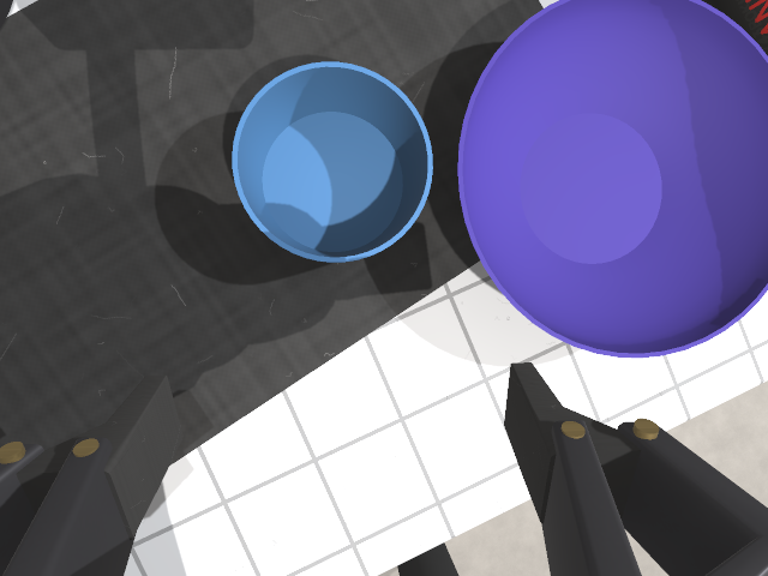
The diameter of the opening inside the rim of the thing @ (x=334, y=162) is 7 centimeters.
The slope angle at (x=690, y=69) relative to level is 42°.
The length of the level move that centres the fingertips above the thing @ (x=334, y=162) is 8 centimeters.
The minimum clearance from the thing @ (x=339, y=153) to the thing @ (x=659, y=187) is 1 centimeter.
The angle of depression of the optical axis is 83°.
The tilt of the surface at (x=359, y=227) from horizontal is 0°.
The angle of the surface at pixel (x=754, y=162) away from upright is 42°.
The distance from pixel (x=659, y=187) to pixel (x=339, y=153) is 16 centimeters.
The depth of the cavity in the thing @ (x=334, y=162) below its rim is 4 centimeters.
